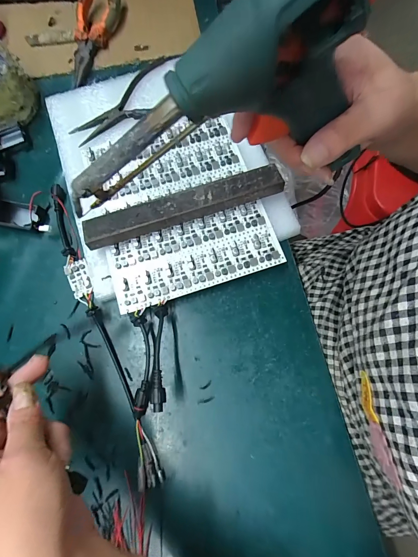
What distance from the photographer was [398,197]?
0.630m

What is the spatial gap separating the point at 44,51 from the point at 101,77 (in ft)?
0.282

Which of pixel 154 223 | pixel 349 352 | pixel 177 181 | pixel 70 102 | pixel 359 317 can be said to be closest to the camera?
pixel 359 317

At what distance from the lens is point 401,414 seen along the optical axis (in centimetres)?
18.0

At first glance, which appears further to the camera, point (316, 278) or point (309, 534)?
point (316, 278)

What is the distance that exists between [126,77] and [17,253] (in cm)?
25.5

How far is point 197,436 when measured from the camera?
272 millimetres

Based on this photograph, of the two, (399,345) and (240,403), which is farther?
(240,403)

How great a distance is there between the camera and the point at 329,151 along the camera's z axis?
18.3 cm

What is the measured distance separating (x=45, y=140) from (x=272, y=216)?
0.291 metres

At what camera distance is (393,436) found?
7.21 inches

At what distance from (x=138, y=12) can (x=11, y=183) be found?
310mm

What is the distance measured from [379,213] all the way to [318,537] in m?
0.630

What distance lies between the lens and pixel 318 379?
0.929 feet

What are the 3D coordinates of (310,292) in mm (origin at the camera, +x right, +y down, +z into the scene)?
(116, 16, 339)

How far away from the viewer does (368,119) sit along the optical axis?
175 millimetres

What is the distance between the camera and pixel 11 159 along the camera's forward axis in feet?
1.176

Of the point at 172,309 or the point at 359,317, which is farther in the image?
the point at 172,309

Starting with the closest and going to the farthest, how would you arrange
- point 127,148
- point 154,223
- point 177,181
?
point 127,148
point 154,223
point 177,181

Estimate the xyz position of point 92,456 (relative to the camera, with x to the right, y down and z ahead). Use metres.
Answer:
(-0.108, 0.165, 0.271)

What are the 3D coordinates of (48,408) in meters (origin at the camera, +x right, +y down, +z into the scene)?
(-0.153, 0.125, 0.282)

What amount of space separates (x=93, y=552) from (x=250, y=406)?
0.156 metres

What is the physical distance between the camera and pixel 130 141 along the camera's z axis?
6.53 inches
